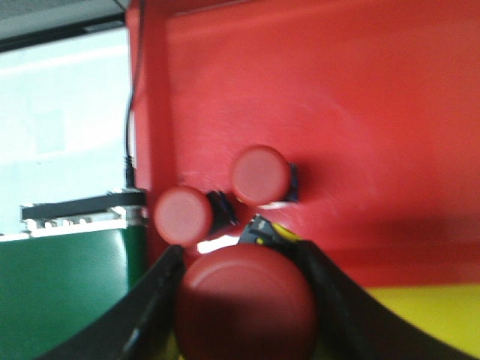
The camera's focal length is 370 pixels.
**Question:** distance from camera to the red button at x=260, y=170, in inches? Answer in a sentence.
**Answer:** The red button at x=260, y=170 sits about 8.9 inches away.

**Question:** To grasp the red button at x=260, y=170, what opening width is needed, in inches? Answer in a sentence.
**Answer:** I'd say 1.4 inches.

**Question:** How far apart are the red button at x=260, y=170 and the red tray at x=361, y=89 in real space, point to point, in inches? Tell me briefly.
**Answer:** 5.0 inches or so.

